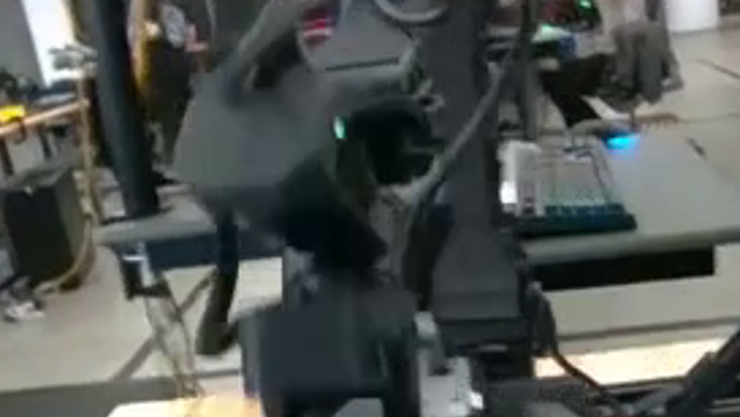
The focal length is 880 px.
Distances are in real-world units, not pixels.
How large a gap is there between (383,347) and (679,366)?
20.91 inches

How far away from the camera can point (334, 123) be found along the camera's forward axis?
33.2cm

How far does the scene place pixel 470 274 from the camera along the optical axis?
2.163 feet

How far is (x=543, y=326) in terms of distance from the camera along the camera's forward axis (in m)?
0.683

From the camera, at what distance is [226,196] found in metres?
0.316

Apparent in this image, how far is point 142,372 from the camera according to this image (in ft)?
10.434

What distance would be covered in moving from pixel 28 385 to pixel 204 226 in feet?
8.225

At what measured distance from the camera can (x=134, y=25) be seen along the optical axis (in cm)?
110.4

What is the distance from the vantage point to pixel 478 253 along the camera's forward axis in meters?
0.657

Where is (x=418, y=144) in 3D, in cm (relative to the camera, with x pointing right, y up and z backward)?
(2.2, 2.8, -39.8)

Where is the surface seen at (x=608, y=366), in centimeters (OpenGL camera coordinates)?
(21.6, -14.4, -78.5)

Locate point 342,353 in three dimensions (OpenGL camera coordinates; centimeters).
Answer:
(-0.9, -4.9, -29.4)

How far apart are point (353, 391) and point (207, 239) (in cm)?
78.4

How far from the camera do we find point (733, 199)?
106.7 centimetres

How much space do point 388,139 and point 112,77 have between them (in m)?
0.798

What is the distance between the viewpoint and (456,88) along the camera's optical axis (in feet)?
2.050
